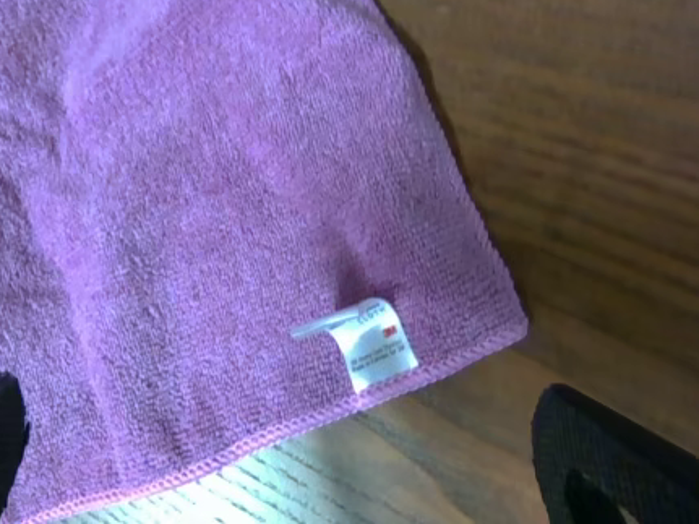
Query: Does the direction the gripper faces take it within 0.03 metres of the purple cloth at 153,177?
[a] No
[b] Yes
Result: [a]
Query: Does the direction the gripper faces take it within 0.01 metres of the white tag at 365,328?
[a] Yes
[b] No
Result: [b]
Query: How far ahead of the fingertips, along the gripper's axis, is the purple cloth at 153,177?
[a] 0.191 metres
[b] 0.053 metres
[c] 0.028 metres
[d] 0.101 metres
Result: [d]
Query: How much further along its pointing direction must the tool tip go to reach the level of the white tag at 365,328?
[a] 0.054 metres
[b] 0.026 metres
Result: [a]
